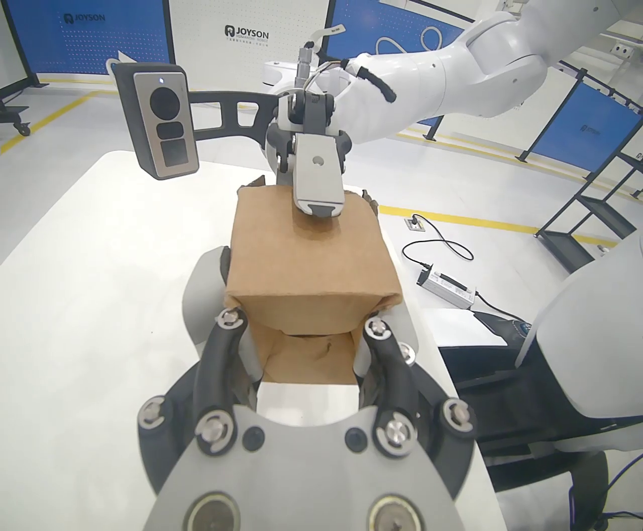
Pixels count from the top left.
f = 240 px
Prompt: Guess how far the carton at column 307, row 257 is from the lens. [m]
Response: Approximately 0.105 m.

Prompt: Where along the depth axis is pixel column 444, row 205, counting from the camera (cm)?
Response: Approximately 191.3 cm.

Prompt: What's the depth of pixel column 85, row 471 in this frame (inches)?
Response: Approximately 7.0 in.

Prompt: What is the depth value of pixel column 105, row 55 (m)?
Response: Approximately 2.086 m.

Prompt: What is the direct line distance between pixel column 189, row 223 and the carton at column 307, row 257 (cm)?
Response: Approximately 36.0 cm.

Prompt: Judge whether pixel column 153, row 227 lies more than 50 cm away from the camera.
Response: No.

